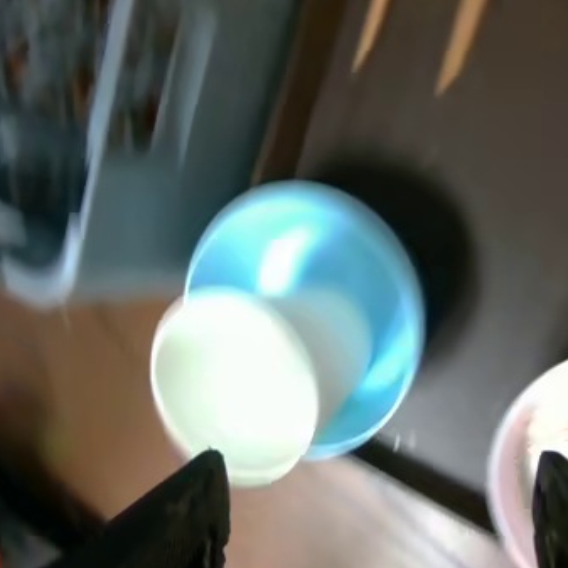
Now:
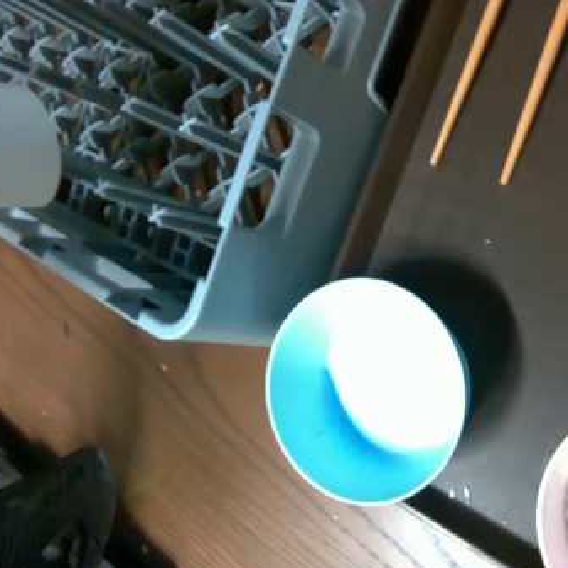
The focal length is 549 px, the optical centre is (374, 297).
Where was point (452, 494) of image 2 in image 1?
[397, 443]
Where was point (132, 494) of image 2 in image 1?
[48, 452]
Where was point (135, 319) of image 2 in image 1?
out of view
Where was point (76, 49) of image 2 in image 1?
out of view
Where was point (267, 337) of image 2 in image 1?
[176, 281]
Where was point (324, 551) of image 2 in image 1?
[263, 504]
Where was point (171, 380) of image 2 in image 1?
[74, 327]
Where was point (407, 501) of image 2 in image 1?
[348, 451]
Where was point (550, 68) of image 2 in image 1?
out of view
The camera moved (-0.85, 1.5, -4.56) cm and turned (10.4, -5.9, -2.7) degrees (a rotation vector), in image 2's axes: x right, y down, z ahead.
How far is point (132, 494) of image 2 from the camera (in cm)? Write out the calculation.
In image 1: (48, 452)
Lens distortion: small
Corrected for the turn = (48, 452) rotated by (-10.4, 5.9, 2.7) degrees = (93, 539)
Disparity in y = 539 − 494 = 45 px
Pixels from centre = 539 − 297 = 242 px
Depth = (focal length × move down − pixels from centre × move ahead) ÷ disparity = (549 × 1.5 − 242 × (-4.56)) ÷ 45 = (823.5 − (-1103.52)) ÷ 45 = 1927.02 ÷ 45 = 42.8 cm
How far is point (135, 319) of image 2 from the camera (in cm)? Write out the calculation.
In image 1: out of view, so can't triangulate
Depth by eye ≈ 29.8 cm
